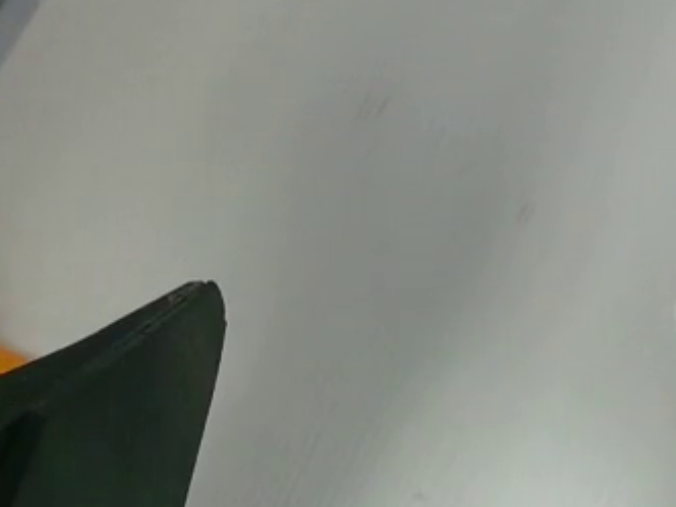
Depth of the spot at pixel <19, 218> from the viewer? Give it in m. 0.388 metres.
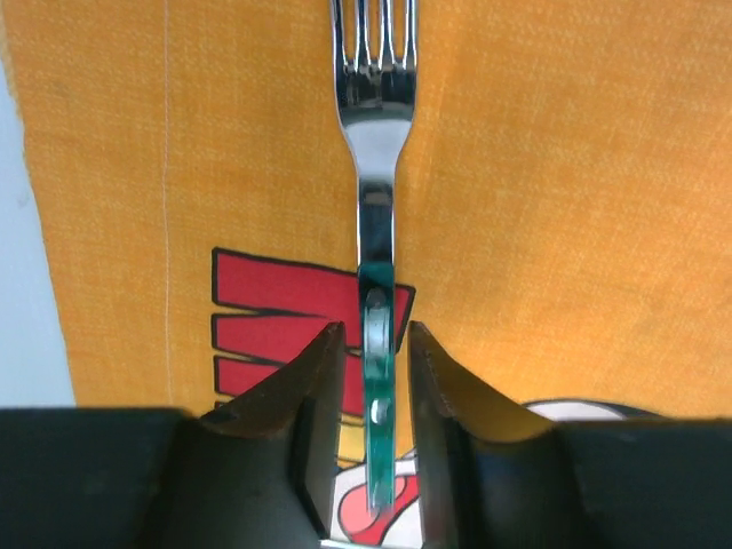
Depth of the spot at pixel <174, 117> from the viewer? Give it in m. 0.138 metres.
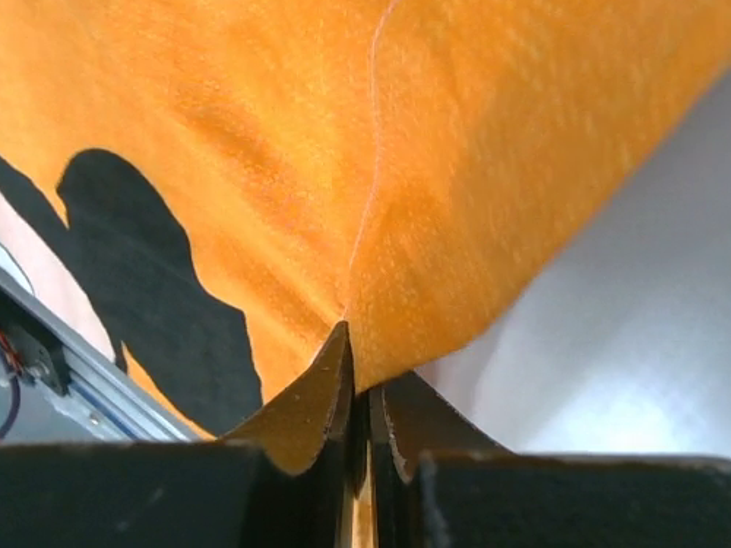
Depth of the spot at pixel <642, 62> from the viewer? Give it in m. 0.093 metres.
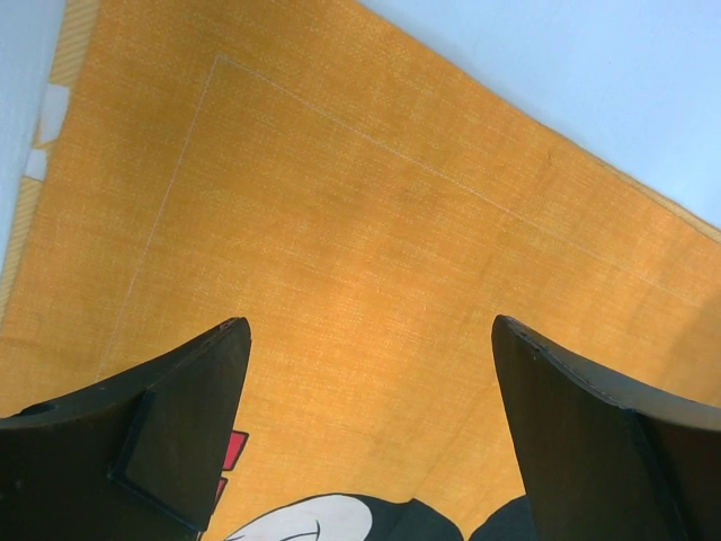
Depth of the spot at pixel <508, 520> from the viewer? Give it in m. 0.379 metres.
